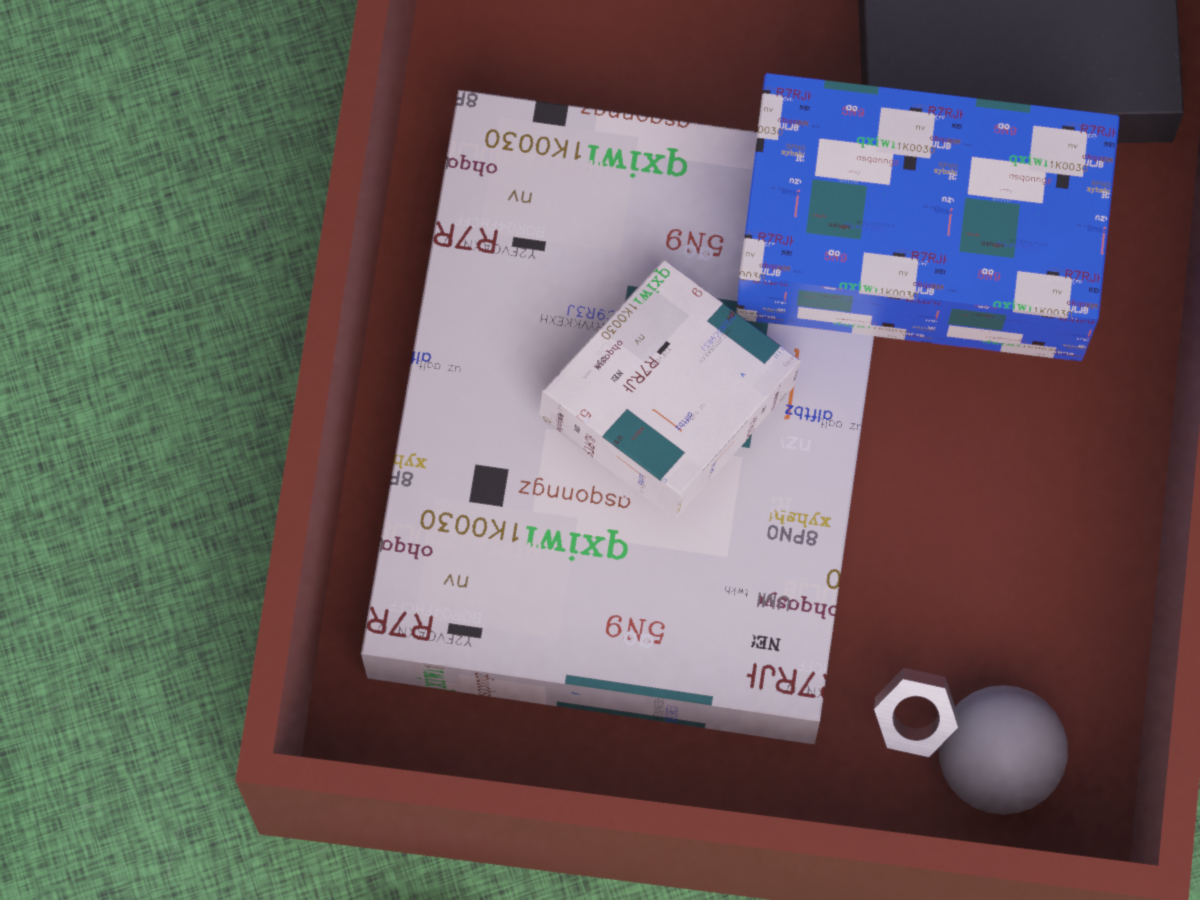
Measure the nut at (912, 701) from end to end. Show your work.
Real span ≈ 3.9 cm
Opposite edges: (902, 669), (930, 754)
Span in the image = √((930 − 902)² + (754 − 669)²) = 89 px
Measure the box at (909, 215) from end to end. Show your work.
Real span ≈ 15.6 cm
Opposite edges: (750, 196), (1106, 239)
Span in the image = √((1106 − 750)² + (239 − 196)²) = 359 px
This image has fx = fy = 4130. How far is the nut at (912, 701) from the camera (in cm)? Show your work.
Depth = focal length × real span / span in the image = 4130 × 3.9 / 89 = 181.0 cm
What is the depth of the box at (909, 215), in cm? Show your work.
Depth = focal length × real span / span in the image = 4130 × 15.6 / 359 = 179.5 cm
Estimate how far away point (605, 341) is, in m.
1.81
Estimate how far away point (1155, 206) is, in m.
1.92
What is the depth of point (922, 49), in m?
1.90
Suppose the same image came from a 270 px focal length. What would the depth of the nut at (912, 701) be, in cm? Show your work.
Depth = focal length × real span / span in the image = 270 × 3.9 / 89 = 11.8 cm
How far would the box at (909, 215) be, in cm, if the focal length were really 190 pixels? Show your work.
Depth = focal length × real span / span in the image = 190 × 15.6 / 359 = 8.3 cm
